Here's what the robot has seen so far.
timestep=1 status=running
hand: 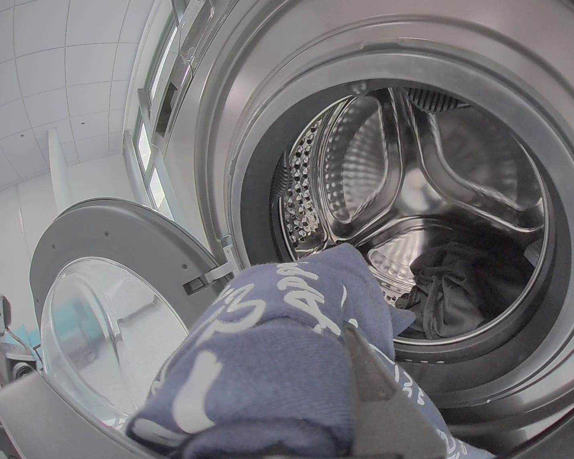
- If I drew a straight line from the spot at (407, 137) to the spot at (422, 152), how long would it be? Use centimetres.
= 3.7
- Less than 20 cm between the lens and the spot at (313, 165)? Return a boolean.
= false
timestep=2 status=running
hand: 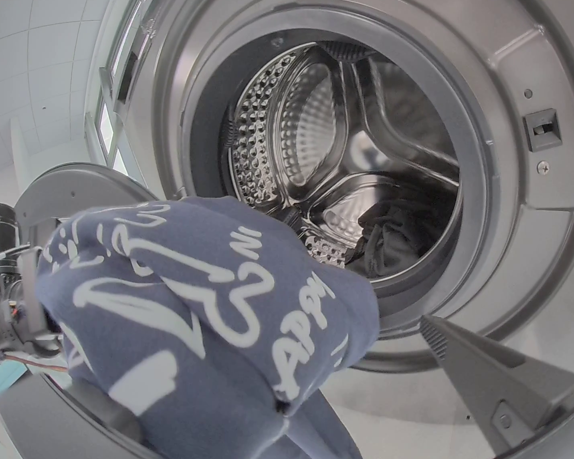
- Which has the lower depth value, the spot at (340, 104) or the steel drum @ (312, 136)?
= spot at (340, 104)
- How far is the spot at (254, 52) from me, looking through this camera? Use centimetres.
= 14.3
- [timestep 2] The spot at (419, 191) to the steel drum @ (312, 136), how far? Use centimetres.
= 26.4
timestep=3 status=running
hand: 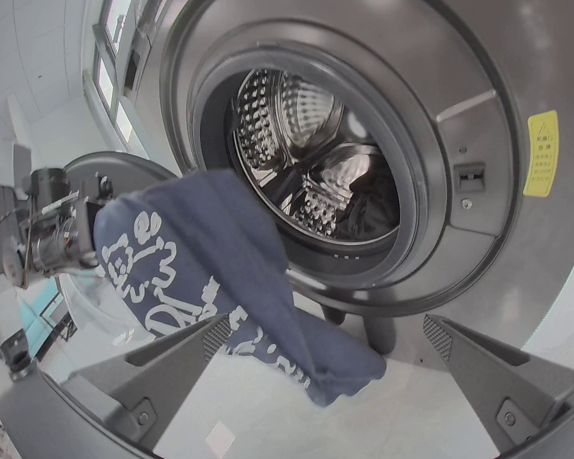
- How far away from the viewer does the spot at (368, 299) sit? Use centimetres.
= 28.2
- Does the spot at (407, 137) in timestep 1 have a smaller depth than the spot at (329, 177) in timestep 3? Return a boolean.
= true
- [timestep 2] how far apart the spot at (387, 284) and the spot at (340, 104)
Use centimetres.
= 34.4
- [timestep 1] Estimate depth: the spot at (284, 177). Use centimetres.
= 23.5
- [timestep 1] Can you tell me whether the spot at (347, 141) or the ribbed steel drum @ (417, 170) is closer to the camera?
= ribbed steel drum @ (417, 170)
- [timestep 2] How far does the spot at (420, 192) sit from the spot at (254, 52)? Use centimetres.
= 37.1
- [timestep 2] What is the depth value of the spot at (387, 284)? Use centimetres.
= 23.4
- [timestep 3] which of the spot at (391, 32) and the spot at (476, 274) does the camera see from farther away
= spot at (476, 274)
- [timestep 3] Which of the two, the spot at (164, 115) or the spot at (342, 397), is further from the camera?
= spot at (342, 397)
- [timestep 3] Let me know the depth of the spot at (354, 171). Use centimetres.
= 48.8
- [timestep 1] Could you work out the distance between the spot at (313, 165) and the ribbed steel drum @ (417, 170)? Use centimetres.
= 23.6
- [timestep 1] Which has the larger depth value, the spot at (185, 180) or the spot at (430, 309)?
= spot at (185, 180)
